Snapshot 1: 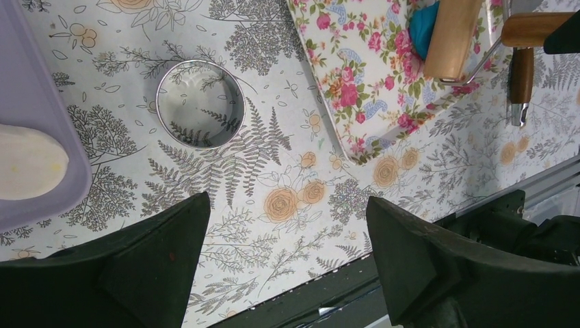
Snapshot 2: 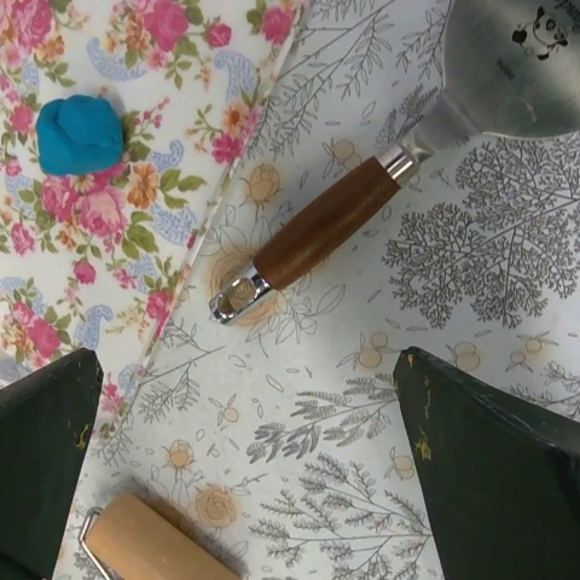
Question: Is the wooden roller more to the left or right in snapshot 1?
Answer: right

